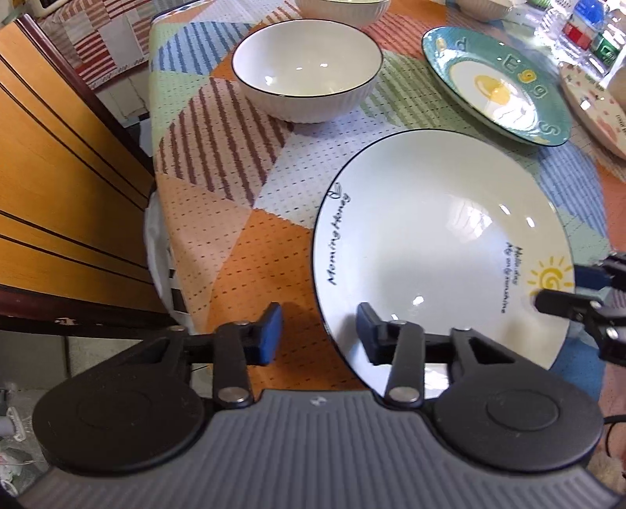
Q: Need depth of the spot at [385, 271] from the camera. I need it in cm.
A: Looks like 18.7 centimetres.
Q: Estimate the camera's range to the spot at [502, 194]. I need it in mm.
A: About 198 millimetres.
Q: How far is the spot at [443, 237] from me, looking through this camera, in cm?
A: The camera is 19.6 centimetres from the spot at [443, 237].
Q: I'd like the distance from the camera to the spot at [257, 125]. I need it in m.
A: I'd estimate 0.237 metres.
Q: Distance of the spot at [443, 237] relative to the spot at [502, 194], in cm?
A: Straight line: 6.8 centimetres.
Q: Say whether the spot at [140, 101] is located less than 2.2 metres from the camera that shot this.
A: yes
